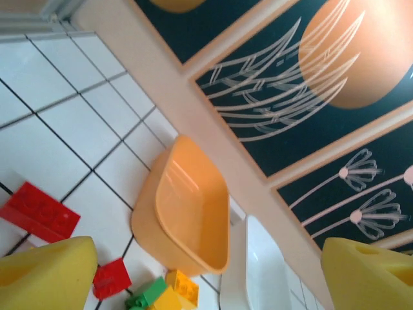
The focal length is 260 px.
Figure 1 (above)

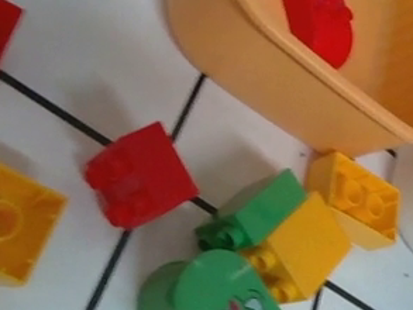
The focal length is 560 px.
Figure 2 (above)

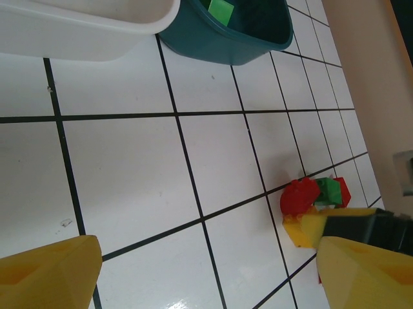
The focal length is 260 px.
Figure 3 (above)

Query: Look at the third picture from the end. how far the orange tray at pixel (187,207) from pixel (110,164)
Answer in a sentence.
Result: In the real scene, the orange tray at pixel (187,207) and pixel (110,164) are separated by 17 centimetres, point to point.
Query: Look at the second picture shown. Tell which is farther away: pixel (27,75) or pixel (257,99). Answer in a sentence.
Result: Between pixel (27,75) and pixel (257,99), the more distant from the lens is pixel (257,99).
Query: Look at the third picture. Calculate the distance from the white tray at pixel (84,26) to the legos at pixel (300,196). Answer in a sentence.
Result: A string stretched from the white tray at pixel (84,26) to the legos at pixel (300,196) would measure 28 centimetres.
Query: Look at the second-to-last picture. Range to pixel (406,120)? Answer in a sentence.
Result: The z-distance from the camera to pixel (406,120) is 30 centimetres.
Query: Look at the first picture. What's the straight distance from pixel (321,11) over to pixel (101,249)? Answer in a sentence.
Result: The distance from pixel (321,11) to pixel (101,249) is 55 centimetres.
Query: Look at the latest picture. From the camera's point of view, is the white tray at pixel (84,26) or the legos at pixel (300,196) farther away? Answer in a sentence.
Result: Of the legos at pixel (300,196) and the white tray at pixel (84,26), the more distant from the viewpoint is the legos.
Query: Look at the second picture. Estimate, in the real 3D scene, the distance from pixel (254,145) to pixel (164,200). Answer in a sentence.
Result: The distance of pixel (254,145) from pixel (164,200) is about 8 centimetres.
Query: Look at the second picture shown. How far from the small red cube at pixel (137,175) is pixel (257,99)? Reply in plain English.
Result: Straight-line distance, pixel (257,99) to the small red cube at pixel (137,175): 9 centimetres.
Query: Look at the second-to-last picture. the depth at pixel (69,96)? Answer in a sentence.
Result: Pixel (69,96) lies at roughly 23 centimetres from the camera.
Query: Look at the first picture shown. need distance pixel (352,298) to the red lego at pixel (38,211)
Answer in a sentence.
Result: The vector from pixel (352,298) to the red lego at pixel (38,211) has a length of 26 centimetres.
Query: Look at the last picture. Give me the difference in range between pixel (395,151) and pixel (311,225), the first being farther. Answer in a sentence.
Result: The front-to-back separation from pixel (311,225) back to pixel (395,151) is 31 centimetres.
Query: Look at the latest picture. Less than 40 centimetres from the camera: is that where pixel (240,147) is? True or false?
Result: true
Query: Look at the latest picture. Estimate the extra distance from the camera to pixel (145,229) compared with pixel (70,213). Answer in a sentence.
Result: The camera's distance to pixel (145,229) is greater than its distance to pixel (70,213) by 3 centimetres.
